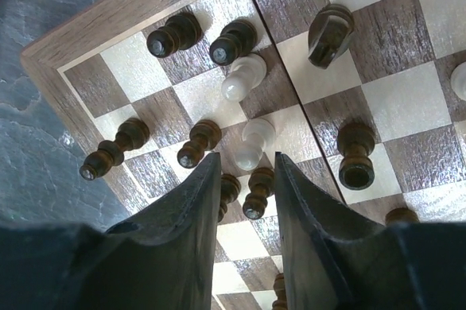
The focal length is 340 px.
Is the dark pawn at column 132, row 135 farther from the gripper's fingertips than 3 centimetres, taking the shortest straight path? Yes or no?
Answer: yes
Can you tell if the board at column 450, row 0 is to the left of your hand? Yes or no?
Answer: no
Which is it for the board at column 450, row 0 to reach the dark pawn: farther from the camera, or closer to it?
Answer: farther
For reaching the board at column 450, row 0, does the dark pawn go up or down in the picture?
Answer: up
